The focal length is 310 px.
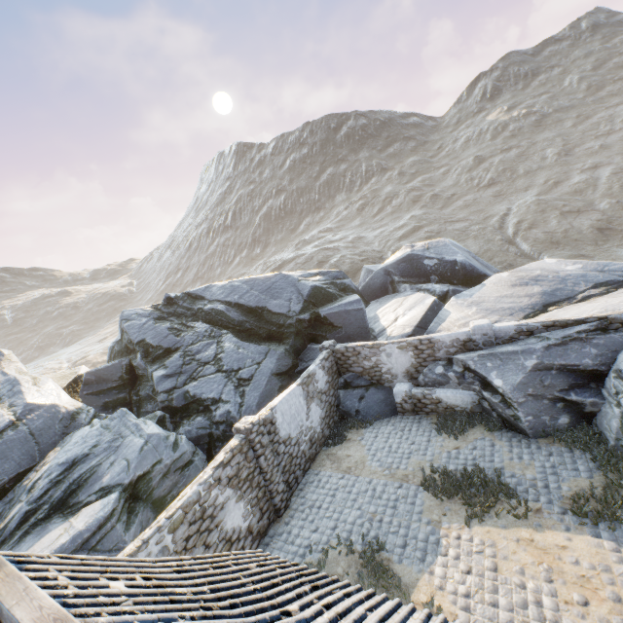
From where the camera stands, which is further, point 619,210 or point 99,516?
point 619,210

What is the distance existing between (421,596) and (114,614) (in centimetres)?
695

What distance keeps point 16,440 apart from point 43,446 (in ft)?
2.94

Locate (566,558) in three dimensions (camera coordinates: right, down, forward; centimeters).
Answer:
(540, 524, 661)

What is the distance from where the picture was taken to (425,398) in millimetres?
12406

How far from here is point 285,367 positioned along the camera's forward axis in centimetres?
1478

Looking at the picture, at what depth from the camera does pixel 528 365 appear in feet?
33.1

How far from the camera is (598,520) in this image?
6.98 metres

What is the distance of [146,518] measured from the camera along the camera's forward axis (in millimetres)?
9938

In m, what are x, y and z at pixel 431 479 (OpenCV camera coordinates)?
(3.59, 5.02, 9.31)

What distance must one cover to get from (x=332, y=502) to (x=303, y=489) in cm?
130

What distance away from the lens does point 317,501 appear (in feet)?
32.7

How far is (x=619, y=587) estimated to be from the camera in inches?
233

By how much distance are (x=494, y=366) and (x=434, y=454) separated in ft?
11.9

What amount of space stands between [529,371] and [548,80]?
97.8 meters

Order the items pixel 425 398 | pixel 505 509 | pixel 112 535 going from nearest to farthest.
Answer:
pixel 505 509
pixel 112 535
pixel 425 398

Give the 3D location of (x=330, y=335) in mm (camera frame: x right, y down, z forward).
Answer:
(1009, 1268, 16562)

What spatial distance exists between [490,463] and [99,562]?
32.9 ft

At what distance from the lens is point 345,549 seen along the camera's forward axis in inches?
323

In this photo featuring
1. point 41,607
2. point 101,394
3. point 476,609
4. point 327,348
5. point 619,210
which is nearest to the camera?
point 41,607

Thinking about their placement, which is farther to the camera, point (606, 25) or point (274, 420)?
point (606, 25)

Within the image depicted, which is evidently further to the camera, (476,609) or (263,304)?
(263,304)

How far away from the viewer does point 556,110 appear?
200ft
